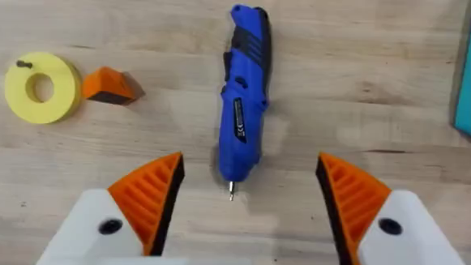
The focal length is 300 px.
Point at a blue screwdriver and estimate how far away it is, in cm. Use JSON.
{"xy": [242, 106], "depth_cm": 33.2}
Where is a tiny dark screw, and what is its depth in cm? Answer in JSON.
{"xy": [23, 63], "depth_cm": 35.4}
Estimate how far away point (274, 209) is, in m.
0.378
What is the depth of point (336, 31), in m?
0.366
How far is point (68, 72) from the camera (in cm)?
36.2
